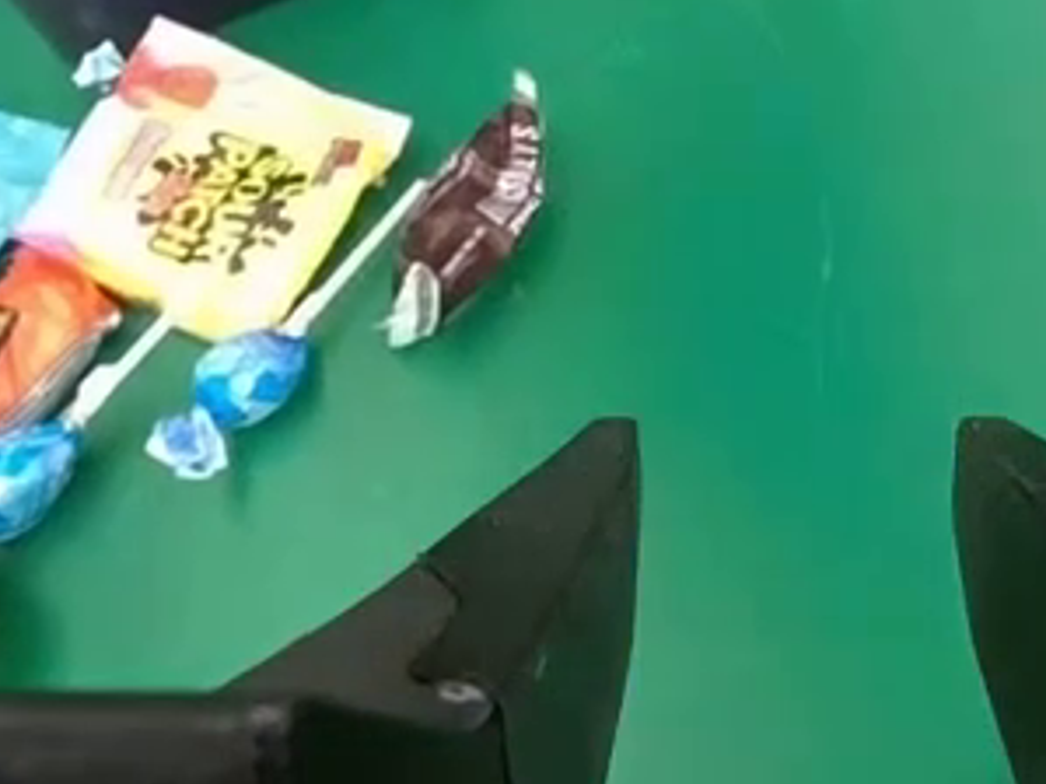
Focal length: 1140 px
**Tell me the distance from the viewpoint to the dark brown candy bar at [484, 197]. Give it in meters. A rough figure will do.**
Approx. 0.27 m.

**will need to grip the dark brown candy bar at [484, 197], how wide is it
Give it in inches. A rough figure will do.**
Approx. 1 in.

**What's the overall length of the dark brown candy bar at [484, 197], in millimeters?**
Approx. 64 mm.

